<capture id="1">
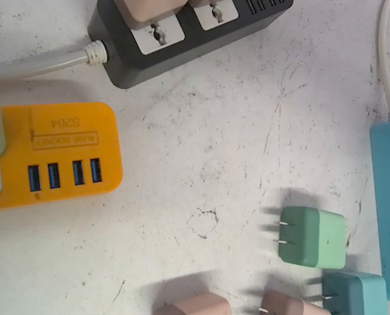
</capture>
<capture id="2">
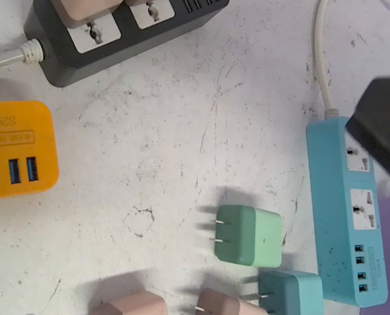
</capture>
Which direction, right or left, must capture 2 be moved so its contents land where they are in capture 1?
right

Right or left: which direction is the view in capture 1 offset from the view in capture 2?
left

